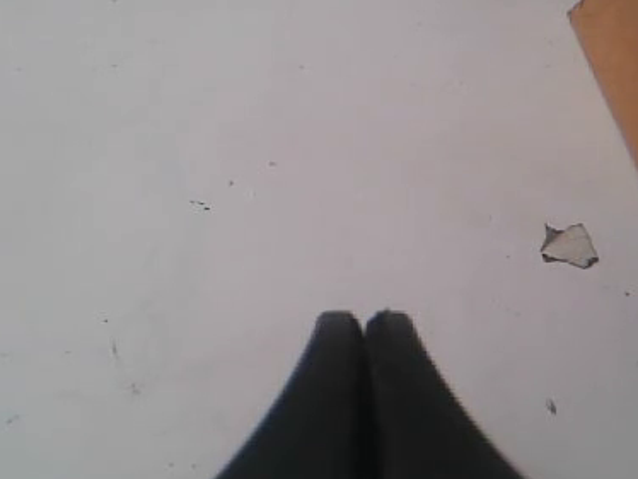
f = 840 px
Q1. Measure the straight-line distance from point (103, 357) to point (558, 203). I need it in centimetres.
A1. Best guess: 17.7 centimeters.

Q2. Give me the depth of point (103, 357). I need it in centimetres.
A2. 28.0 centimeters.

Q3. If you stretched a string from point (563, 268) straight to point (451, 406), how long would it be? I need it in centimetres.
A3. 22.7 centimeters

Q4. Measure the straight-line distance from point (446, 152) to point (365, 244). I need it in centimetres.
A4. ~6.3 centimeters

Q5. What is the distance between the camera and point (446, 152)? I need it in centimetres.
A5. 34.6 centimeters.

